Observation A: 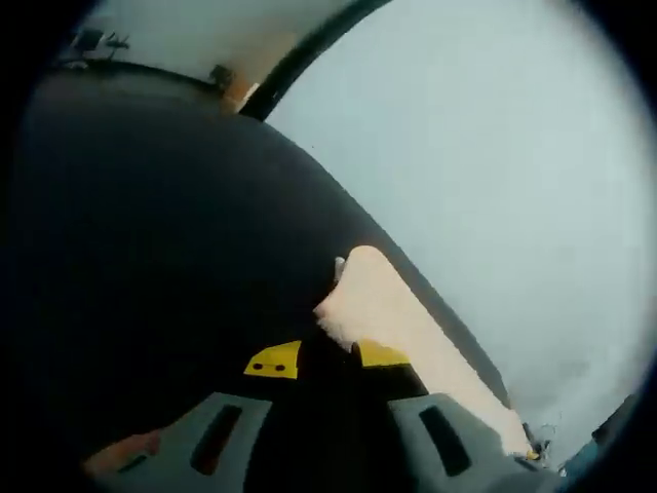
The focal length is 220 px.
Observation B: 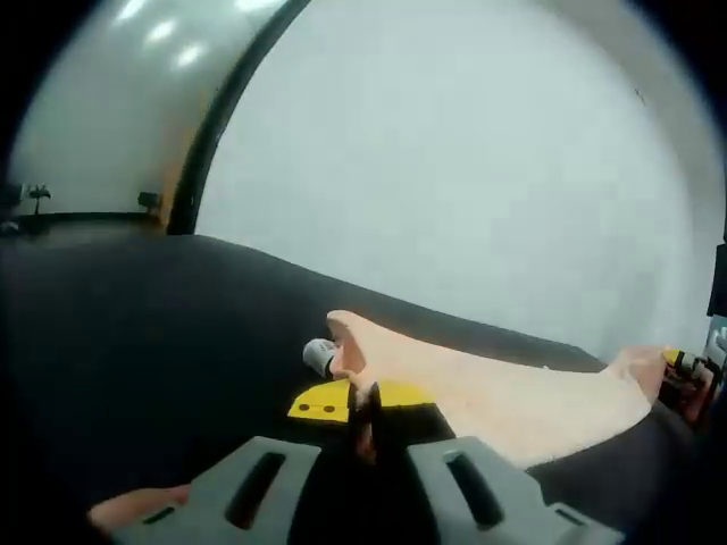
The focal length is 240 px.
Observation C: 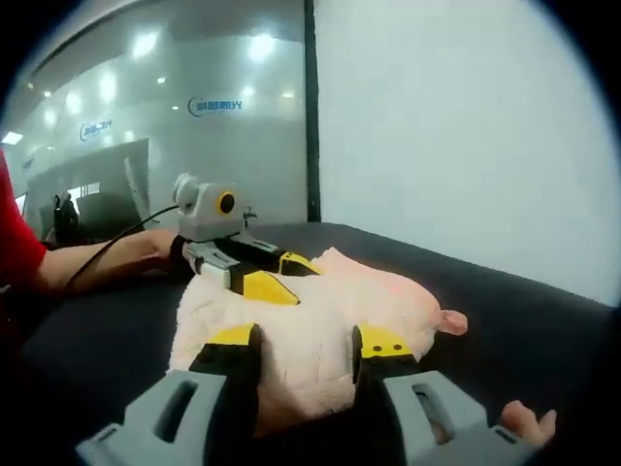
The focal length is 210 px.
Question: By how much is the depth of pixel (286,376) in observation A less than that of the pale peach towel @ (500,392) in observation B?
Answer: 10.2 centimetres

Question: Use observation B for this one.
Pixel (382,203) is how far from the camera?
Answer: around 50.9 centimetres

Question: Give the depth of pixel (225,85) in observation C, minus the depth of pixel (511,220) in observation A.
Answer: 27.4 centimetres

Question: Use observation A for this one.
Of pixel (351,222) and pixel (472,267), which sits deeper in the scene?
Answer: pixel (472,267)

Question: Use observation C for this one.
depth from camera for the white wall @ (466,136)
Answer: around 27.0 centimetres

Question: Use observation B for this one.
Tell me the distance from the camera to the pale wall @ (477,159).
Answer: around 48.6 centimetres

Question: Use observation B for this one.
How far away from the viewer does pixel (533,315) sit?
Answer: around 54.1 centimetres

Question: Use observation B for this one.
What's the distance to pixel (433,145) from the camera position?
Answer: around 48.5 centimetres

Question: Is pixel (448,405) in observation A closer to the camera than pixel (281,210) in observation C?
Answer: yes

